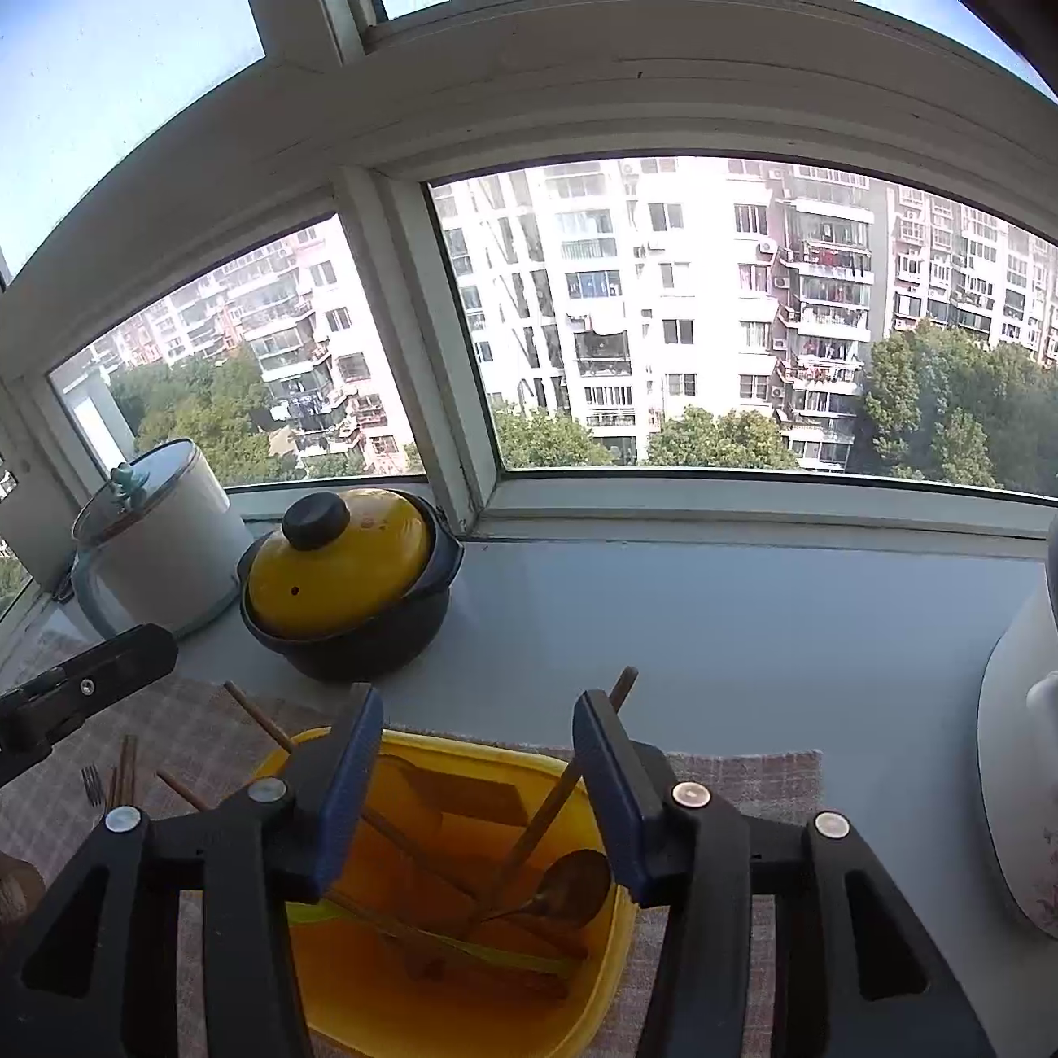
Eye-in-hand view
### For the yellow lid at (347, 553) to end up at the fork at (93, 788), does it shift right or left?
left

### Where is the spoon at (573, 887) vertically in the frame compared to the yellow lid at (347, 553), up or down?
down

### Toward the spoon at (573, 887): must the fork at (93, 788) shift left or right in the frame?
right

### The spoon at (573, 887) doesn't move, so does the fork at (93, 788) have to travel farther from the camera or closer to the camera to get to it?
closer

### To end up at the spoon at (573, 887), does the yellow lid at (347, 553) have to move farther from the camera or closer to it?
closer

